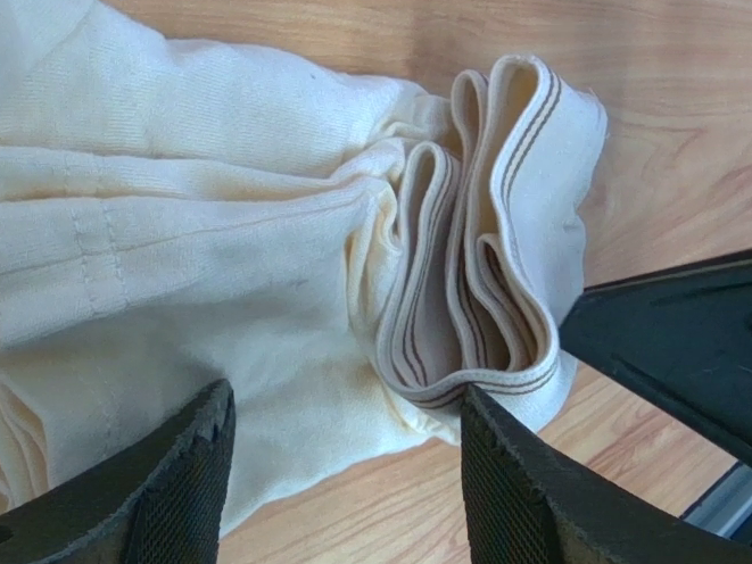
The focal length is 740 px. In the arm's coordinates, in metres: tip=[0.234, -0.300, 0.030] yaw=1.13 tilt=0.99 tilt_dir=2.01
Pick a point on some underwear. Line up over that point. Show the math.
Underwear: at (123, 233)
Where the gripper would land: (332, 398)
Offset right in the picture ≈ -0.050 m
Offset up in the picture ≈ 0.036 m
Picture right, in the arm's axes = (cos(yaw), sin(yaw)) = (cos(1.13), sin(1.13)) = (0.427, 0.904)
Picture up, in the arm's axes = (-sin(yaw), cos(yaw)) = (-0.904, 0.427)
Move = offset right × picture right + offset up × picture up = -0.050 × (0.427, 0.904) + 0.036 × (-0.904, 0.427) = (-0.054, -0.030) m
Target = tip + move = (0.234, -0.300) + (-0.054, -0.030) = (0.180, -0.330) m
Distance to move = √((-0.054)² + (-0.030)²) = 0.062 m
Already lined up (within 0.02 m)? 0.062 ≥ 0.02, so no
